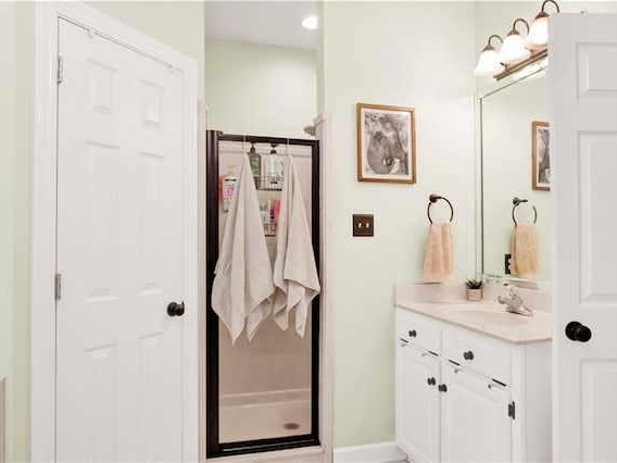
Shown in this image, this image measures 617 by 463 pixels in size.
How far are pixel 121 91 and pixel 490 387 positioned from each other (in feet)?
6.25

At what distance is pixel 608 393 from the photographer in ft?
4.88

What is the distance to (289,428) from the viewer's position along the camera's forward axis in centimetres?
237

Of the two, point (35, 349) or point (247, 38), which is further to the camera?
point (247, 38)

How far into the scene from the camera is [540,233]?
2212 millimetres

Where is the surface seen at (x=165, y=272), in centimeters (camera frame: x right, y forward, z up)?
(-65, 192, -19)

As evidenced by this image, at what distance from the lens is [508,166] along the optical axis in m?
2.38

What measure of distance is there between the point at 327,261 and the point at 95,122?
128 centimetres

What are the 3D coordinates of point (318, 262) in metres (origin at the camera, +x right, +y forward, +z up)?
(0.05, 2.33, -0.17)

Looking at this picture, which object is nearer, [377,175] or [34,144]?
[34,144]

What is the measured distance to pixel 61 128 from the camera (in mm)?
1508

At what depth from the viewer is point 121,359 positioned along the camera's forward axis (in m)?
1.74

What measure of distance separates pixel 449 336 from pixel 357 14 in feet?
5.87

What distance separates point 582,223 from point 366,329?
122 cm

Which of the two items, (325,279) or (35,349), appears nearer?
(35,349)

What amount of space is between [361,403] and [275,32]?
2.68 m

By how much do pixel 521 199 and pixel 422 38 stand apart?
1091mm

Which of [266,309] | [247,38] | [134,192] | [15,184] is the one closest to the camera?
[15,184]

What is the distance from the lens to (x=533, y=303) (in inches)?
86.9

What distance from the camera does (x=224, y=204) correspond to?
2202 mm

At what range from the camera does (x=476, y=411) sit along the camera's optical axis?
178cm

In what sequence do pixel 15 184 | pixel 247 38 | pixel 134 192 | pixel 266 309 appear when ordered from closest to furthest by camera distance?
pixel 15 184, pixel 134 192, pixel 266 309, pixel 247 38

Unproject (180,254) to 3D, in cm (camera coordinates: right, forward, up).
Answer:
(-60, 200, -11)
